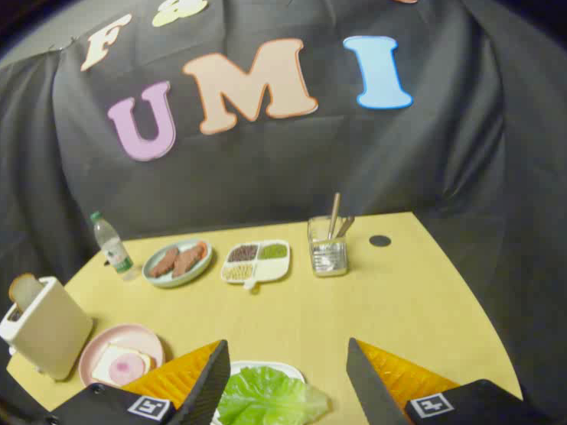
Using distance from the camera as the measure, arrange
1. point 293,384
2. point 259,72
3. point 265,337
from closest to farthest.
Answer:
point 293,384
point 265,337
point 259,72

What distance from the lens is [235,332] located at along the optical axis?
39.1cm

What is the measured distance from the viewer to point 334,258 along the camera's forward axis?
0.504 meters

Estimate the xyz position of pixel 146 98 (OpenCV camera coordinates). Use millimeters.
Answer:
(-469, -470, 687)

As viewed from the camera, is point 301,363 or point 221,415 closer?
point 221,415

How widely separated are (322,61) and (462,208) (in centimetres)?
71.9

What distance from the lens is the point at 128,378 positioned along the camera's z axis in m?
0.261

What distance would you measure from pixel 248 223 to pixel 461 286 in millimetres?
687

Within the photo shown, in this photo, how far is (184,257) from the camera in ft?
2.101

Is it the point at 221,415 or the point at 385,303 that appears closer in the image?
the point at 221,415

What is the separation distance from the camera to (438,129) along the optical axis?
62.8 centimetres

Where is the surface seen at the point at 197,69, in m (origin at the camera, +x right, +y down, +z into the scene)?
(-0.275, -0.536, 0.638)

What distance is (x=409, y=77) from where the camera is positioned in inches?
23.20

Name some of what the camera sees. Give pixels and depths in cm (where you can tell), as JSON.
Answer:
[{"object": "clear square holder", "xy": [328, 249]}, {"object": "small white tray", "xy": [288, 370], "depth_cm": 29.1}, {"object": "white divided tray", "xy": [256, 261], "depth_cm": 58.3}, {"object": "round pink plate", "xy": [129, 338], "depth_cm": 36.8}, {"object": "leafy greens", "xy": [269, 399], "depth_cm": 23.3}, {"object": "greenish round dish", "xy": [177, 261], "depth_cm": 62.6}]

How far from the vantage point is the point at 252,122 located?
0.717 metres

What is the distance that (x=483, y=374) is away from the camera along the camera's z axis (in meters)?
0.196

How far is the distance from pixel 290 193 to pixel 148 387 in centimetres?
75.8

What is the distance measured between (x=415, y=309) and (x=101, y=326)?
0.687 metres
